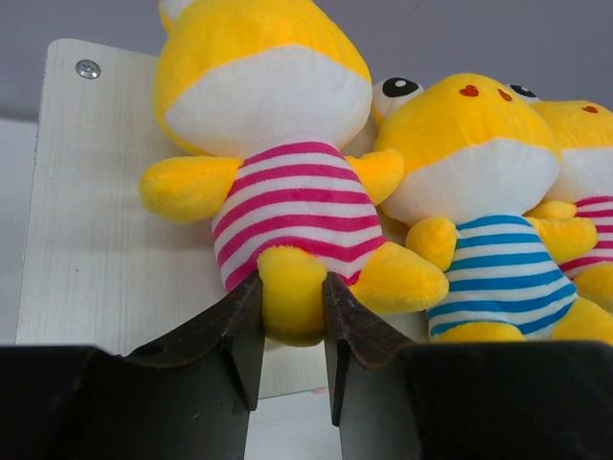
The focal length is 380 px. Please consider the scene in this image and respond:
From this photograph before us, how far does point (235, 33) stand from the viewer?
15.6cm

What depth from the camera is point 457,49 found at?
1.562 feet

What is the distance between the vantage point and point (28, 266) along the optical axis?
156mm

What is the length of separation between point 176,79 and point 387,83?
150 mm

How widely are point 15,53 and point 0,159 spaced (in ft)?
0.45

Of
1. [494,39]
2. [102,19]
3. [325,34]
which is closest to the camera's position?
[325,34]

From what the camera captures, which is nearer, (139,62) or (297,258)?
(297,258)

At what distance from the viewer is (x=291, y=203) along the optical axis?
157mm

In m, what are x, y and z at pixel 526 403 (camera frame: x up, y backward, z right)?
(-0.014, -0.031, 0.018)

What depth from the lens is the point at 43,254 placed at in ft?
0.53

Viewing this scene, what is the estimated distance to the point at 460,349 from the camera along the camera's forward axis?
3.4 centimetres

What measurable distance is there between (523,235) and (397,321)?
0.288 ft

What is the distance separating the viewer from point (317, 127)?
0.562ft

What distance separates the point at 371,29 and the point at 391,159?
0.30m

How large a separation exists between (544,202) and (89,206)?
0.942 ft

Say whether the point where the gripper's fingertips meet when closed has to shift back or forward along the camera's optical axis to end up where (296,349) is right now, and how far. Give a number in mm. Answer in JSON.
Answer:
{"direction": "forward", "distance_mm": 50}

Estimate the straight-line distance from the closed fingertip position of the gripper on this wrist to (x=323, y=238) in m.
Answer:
0.02

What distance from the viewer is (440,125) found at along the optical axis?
209 millimetres

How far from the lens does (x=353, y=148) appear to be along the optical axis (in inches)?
9.83

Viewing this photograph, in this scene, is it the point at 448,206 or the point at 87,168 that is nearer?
the point at 87,168

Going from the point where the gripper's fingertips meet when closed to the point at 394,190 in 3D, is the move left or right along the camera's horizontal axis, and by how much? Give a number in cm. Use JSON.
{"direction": "right", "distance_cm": 5.4}

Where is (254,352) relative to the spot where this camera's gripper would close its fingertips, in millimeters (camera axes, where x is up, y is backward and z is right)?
(-18, 39, -10)

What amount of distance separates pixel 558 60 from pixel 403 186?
47.2cm

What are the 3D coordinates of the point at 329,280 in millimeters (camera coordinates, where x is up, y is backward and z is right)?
(-15, -127, 7)

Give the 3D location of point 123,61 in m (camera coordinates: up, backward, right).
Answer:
(0.097, -0.208, -0.105)

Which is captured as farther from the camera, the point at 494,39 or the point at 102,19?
the point at 494,39

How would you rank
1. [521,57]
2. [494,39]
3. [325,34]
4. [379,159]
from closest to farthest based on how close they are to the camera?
1. [325,34]
2. [379,159]
3. [494,39]
4. [521,57]
